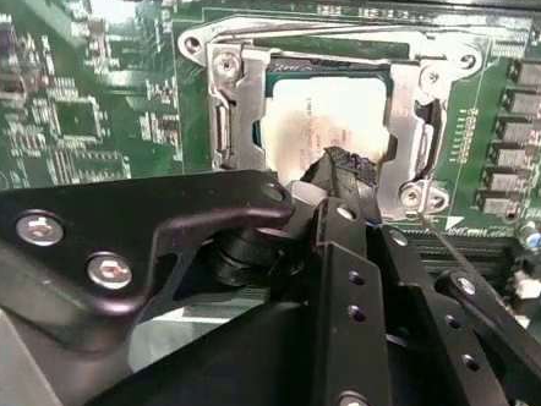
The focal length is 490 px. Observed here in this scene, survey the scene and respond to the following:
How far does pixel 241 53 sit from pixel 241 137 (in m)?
0.030

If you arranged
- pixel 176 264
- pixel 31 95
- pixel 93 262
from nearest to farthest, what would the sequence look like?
pixel 93 262 < pixel 176 264 < pixel 31 95

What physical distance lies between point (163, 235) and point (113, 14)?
0.362 feet

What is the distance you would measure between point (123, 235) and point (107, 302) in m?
0.015

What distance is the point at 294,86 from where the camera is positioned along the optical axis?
163 millimetres

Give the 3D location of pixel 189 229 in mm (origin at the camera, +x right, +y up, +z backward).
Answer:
(-15, -5, -91)

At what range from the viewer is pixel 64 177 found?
0.199 m

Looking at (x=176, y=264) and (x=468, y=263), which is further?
(x=468, y=263)

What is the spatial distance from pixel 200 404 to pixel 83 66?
14.6 cm

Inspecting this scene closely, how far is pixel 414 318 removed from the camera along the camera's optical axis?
94mm

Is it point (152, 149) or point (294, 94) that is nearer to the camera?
point (294, 94)

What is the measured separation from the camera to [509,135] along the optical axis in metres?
0.166

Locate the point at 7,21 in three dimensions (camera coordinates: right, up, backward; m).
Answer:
(-0.088, 0.061, -0.169)

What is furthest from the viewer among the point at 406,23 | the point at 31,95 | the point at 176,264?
the point at 31,95

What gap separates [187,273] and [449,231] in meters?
0.130

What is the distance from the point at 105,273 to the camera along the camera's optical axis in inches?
2.76

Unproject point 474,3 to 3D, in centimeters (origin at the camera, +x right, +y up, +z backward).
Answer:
(6.5, 6.4, -15.1)

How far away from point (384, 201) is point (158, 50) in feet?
0.321

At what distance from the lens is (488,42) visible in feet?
0.518

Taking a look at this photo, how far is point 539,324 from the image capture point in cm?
21.8

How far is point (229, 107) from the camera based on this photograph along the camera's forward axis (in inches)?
6.81

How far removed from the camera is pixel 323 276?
0.287ft

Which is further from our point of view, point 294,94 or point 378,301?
point 294,94
